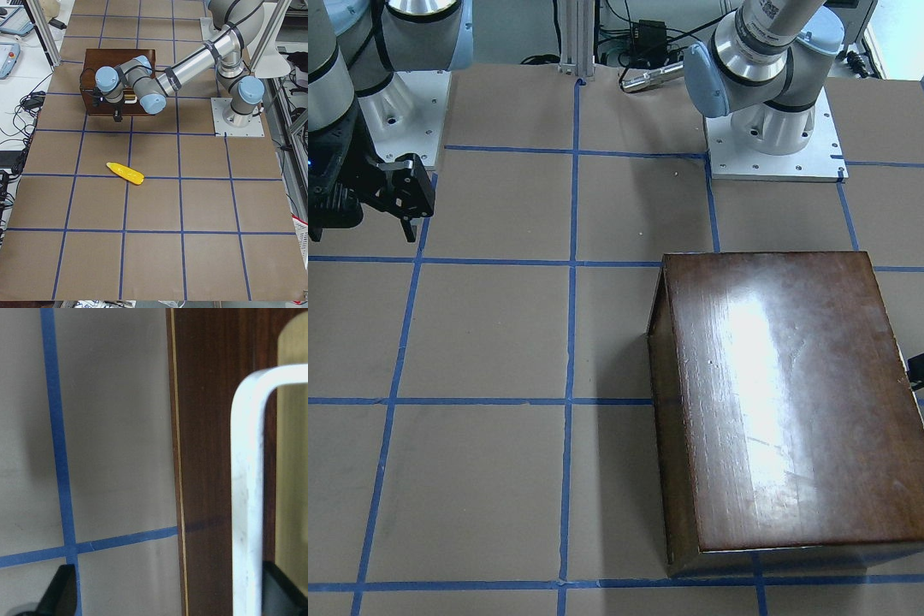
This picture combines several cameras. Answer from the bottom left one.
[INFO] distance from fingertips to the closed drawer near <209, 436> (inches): 4
